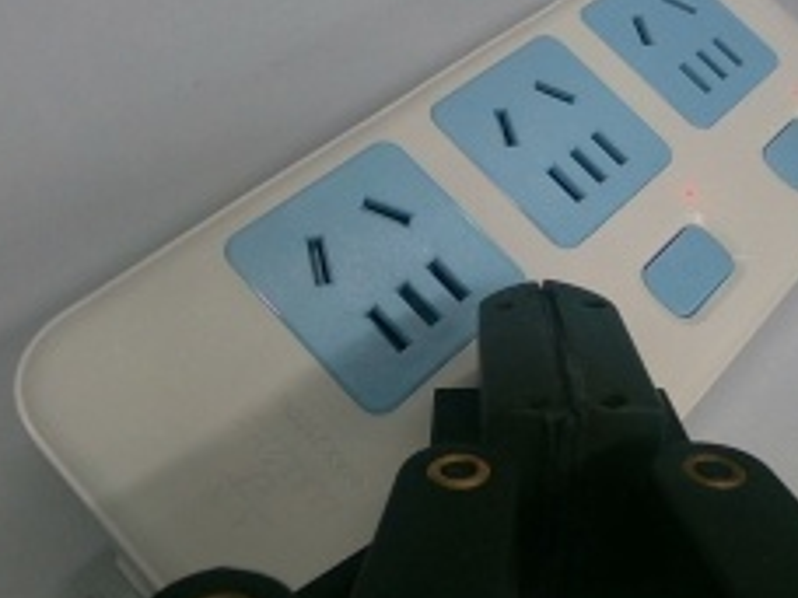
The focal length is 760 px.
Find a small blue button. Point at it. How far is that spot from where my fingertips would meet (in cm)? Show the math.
Where the fingertips would meet: pixel (534, 351), depth: about 11.4 cm
Small blue button: pixel (687, 271), depth: about 13.1 cm
Forward = object depth - fingertip depth = 13.1 - 11.4 = 1.7 cm
Right of the fingertips: about 2.8 cm
Down from the fingertips: about -1.3 cm
Straight-line distance = sqrt(forward^2 + right^2 + down^2) = sqrt(1.7^2 + 2.8^2 + (-1.3)^2) = 3.5 cm
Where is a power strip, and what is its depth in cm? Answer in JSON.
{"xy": [645, 152], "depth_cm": 13.9}
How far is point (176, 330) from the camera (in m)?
0.10
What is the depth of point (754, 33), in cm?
16.1
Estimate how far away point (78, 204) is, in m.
0.14
